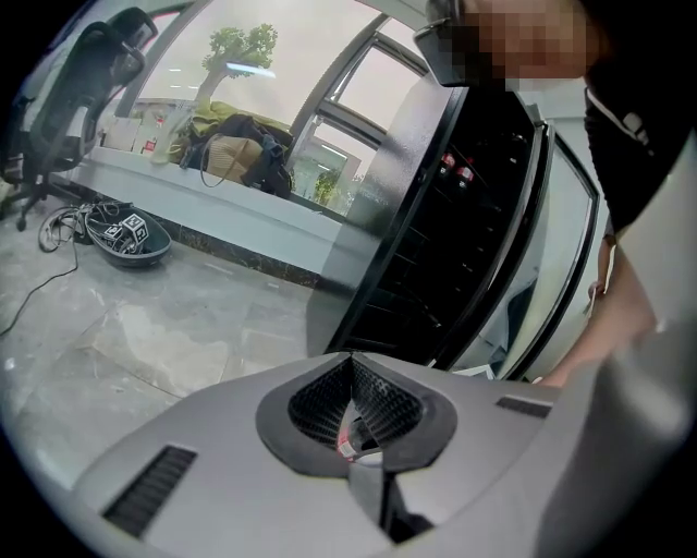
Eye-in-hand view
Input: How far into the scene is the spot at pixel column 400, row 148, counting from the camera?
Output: Approximately 33.1 cm
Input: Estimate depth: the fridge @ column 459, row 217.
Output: Approximately 48.8 cm
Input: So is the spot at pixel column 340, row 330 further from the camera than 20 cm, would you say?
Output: Yes
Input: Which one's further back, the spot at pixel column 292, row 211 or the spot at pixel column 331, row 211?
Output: The spot at pixel column 331, row 211
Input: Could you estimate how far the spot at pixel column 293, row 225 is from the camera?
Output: Approximately 74.6 cm
